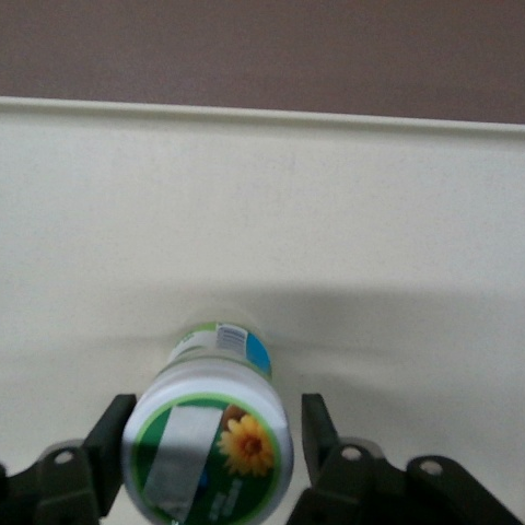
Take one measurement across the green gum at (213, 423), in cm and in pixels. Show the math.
Real size ≈ 4.8 cm
Endpoints: (128, 423), (288, 423)
Size in the image = 288 - 128 = 160 px
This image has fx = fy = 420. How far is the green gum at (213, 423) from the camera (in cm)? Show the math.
Depth = focal length * real size / size in the image = 420 * 4.8 / 160 = 12.6 cm
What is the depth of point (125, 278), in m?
0.206
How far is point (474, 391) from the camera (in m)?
0.214
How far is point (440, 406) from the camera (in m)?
0.215
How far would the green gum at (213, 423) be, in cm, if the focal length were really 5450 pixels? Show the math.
Depth = focal length * real size / size in the image = 5450 * 4.8 / 160 = 163.5 cm
